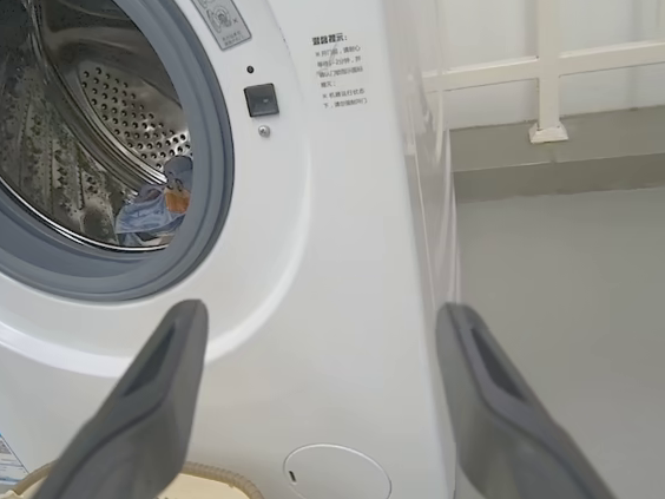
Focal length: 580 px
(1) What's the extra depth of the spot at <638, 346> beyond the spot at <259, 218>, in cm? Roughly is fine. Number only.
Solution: 29
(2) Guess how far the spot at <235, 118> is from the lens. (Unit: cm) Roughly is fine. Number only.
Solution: 39
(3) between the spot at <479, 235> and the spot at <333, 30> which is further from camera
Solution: spot at <479, 235>
